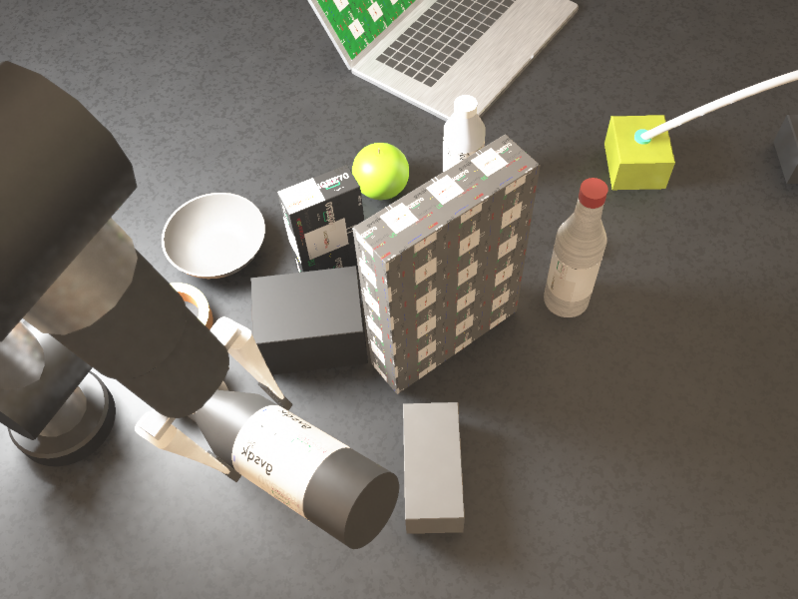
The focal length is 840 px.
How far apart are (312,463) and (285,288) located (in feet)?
1.559

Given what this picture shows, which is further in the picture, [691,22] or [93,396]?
[691,22]

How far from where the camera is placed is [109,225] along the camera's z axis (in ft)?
1.472

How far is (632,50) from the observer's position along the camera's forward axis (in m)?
1.364

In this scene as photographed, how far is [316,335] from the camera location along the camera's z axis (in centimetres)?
100.6

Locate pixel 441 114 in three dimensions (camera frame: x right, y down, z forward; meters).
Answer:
(0.065, -0.286, 1.290)

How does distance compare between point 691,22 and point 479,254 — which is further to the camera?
point 691,22

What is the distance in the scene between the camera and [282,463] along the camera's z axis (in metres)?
0.604

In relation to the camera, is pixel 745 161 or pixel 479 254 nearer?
pixel 479 254

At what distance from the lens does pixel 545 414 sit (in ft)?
3.391

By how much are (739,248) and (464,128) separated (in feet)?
1.366

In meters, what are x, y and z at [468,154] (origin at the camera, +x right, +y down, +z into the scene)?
(0.094, -0.198, 1.138)

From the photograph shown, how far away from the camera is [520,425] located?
1.027m

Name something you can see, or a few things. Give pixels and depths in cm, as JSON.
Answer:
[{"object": "box", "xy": [323, 220], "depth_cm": 103.9}]

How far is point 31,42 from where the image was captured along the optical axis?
4.684 ft

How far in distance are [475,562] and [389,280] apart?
34.8cm

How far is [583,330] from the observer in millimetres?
1094

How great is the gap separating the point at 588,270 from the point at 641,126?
306mm
